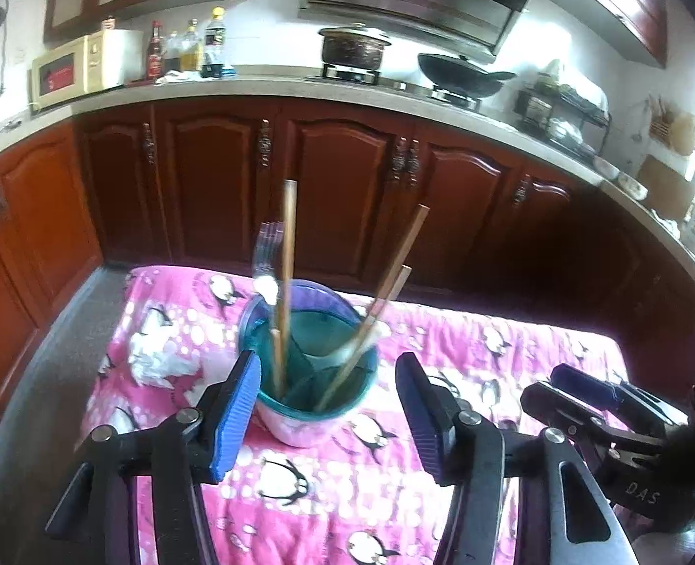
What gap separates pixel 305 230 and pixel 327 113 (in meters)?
0.398

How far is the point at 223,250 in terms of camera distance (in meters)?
1.048

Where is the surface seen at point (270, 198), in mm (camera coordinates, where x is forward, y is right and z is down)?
(922, -243, -267)

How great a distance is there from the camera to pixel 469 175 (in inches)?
34.13

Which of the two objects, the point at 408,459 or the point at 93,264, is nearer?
the point at 408,459

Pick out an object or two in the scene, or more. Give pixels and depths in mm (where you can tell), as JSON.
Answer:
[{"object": "fork", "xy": [268, 255]}, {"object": "utensil holder", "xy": [304, 364], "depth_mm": 276}, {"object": "pink penguin blanket", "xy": [331, 497], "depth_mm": 249}]

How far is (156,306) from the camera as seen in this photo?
346mm

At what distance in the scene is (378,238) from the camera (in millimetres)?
1022

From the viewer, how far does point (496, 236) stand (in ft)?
3.303

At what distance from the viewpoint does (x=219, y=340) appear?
345 millimetres

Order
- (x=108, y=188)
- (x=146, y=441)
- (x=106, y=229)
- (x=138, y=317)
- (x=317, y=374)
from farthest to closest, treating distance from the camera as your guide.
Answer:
(x=106, y=229), (x=108, y=188), (x=138, y=317), (x=317, y=374), (x=146, y=441)

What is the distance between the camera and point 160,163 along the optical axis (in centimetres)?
80.8

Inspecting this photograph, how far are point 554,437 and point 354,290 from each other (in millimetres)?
1109

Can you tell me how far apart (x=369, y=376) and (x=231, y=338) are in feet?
0.640

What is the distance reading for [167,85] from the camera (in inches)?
25.12

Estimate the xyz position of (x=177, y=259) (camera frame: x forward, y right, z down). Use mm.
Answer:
(1065, -670, -95)

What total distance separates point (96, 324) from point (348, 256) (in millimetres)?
1016
